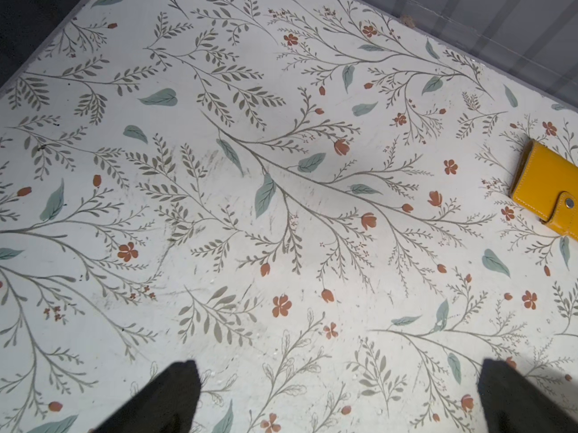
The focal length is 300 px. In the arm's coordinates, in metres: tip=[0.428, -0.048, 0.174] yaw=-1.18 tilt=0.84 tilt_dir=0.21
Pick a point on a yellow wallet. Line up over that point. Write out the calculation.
Yellow wallet: pixel (553, 188)
Where the gripper would land: (296, 344)
Offset right in the picture ≈ 0.257 m
Offset up in the picture ≈ 0.136 m
Picture right, in the arm's axes = (cos(yaw), sin(yaw)) = (cos(-1.18), sin(-1.18)) = (0.381, -0.925)
Picture up, in the arm's axes = (-sin(yaw), cos(yaw)) = (0.925, 0.381)
Move = offset right × picture right + offset up × picture up = 0.257 × (0.381, -0.925) + 0.136 × (0.925, 0.381) = (0.224, -0.186) m
Goal = tip + move = (0.428, -0.048) + (0.224, -0.186) = (0.652, -0.234) m
Length of the move = √(0.224² + (-0.186)²) = 0.291 m
Lined up to begin with (within 0.02 m)? 0.291 ≥ 0.02, so no
